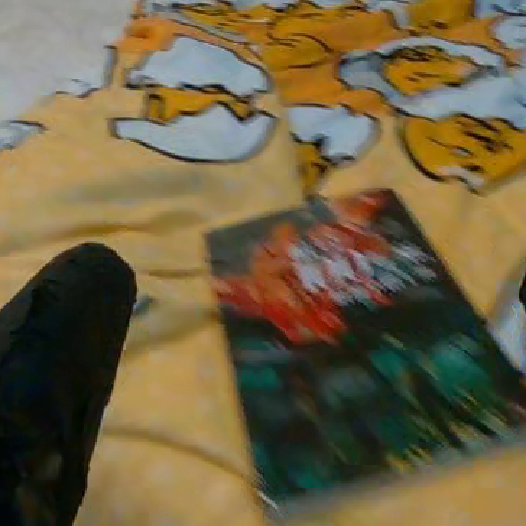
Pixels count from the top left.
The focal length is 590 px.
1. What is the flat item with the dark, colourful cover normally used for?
Probably reading
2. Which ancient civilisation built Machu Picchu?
The Inca
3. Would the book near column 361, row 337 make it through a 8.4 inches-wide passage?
yes
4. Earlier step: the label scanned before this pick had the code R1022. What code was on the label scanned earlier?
R1022
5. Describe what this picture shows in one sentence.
A blurry book or magazine with a dark cover marked in red, white and green lies on yellow cloth printed with cartoon egg-like shapes, with a black gripper finger at the left.
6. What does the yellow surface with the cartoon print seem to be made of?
Fabric
